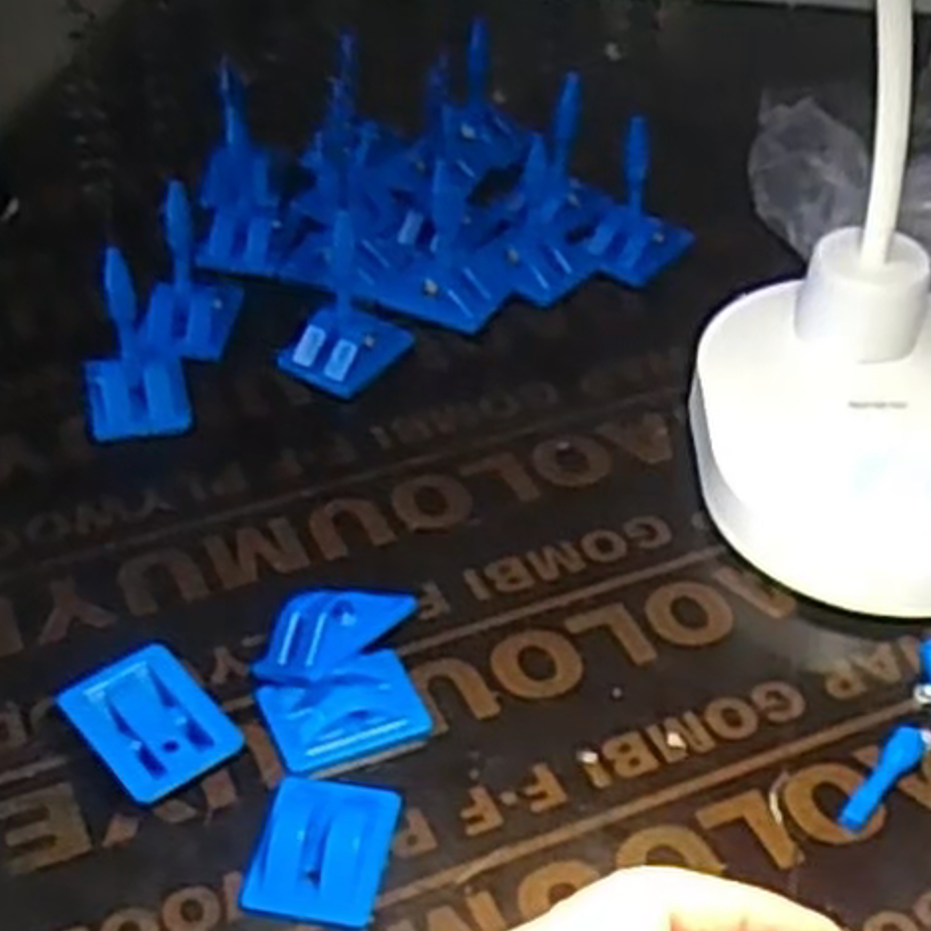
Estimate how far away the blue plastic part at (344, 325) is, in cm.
52.4
